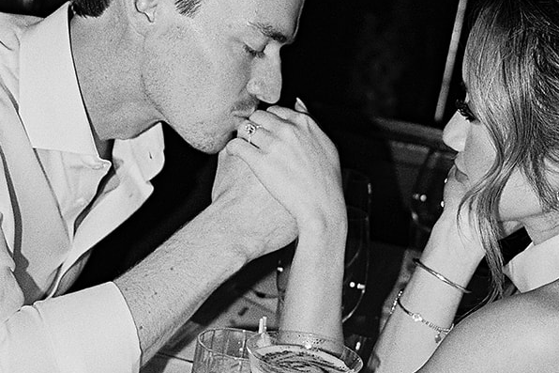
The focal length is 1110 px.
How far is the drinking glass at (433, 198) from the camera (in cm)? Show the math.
Edge pixels: (442, 145), (416, 250)
Actual size ~ 21.4 cm
Size in pixels = sqrt((442 - 416)**2 + (250 - 145)**2) = 108 px
Depth = focal length * actual size / size in pixels = 1110 * 21.4 / 108 = 219.9 cm
